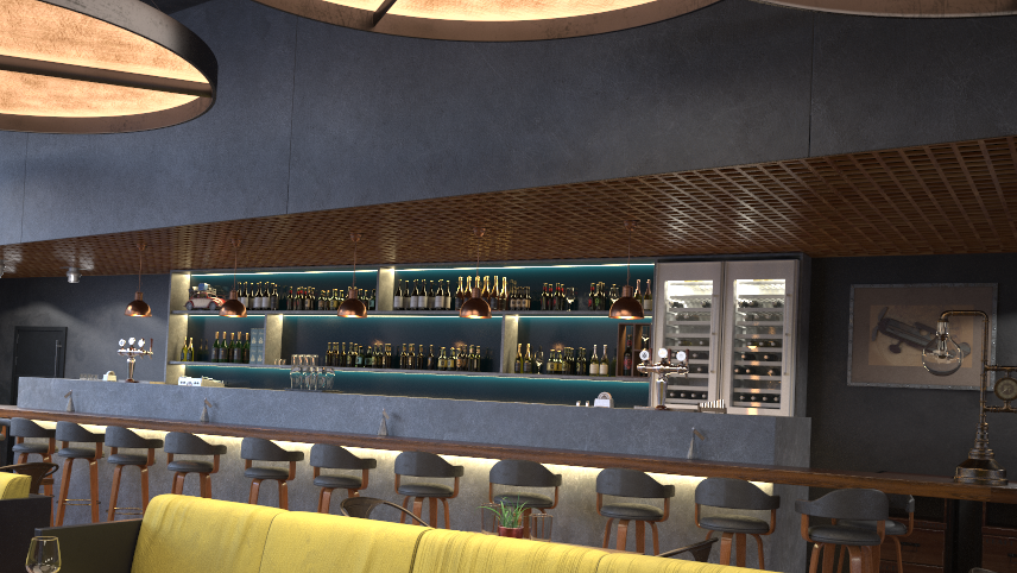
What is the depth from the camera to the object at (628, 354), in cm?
923.8
